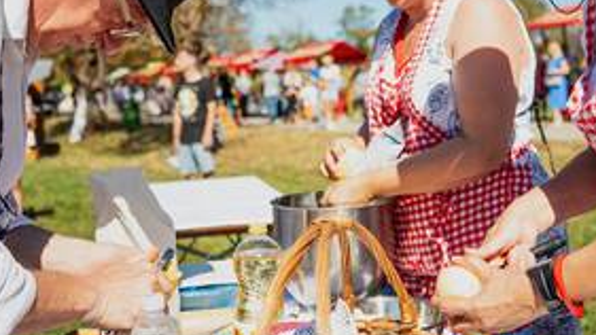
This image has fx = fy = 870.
the metal pot near (359, 255) width	0.7 ft
the metal pot near (359, 255) distance from viewpoint	5.3 ft
